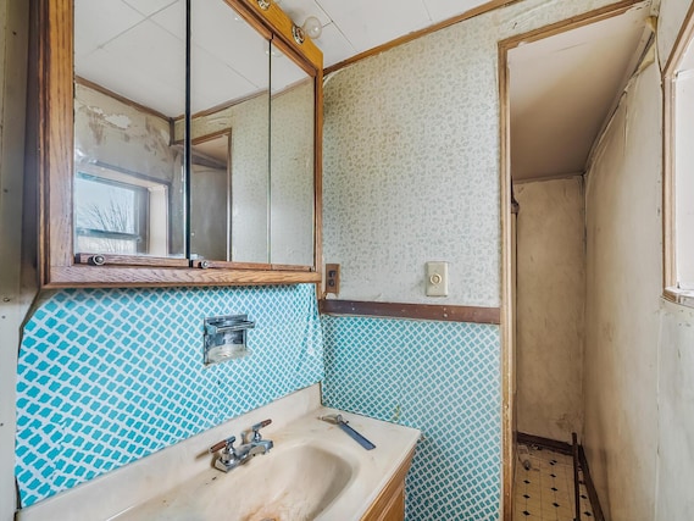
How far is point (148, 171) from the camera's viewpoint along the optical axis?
721mm

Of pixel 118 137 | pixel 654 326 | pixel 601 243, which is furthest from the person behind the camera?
pixel 601 243

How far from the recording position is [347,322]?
47.3 inches

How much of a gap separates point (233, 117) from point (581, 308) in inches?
99.8

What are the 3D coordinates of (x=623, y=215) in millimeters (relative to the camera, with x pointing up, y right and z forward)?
(175, 1074, 1108)

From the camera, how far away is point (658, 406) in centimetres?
76

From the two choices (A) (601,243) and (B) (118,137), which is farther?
(A) (601,243)

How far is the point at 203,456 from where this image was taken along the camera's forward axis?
0.85 m

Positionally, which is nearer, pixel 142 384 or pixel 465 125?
pixel 142 384

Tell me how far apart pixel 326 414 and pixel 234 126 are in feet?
3.46

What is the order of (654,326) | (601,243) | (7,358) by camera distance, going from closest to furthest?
(7,358) < (654,326) < (601,243)

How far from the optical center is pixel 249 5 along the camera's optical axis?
2.93 ft

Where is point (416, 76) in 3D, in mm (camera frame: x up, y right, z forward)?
(667, 256, 1077)

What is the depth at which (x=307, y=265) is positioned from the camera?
3.61 ft

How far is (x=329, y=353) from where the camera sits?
124 centimetres

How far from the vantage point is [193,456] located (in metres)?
0.83

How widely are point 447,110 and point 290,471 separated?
129 cm

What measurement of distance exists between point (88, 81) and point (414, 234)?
906 mm

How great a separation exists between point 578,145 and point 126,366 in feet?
7.78

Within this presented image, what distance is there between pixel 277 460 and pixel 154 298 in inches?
23.8

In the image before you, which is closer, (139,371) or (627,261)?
(139,371)

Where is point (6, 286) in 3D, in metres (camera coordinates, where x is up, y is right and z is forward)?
(-0.05, -0.60, 0.57)

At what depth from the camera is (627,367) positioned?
104 centimetres
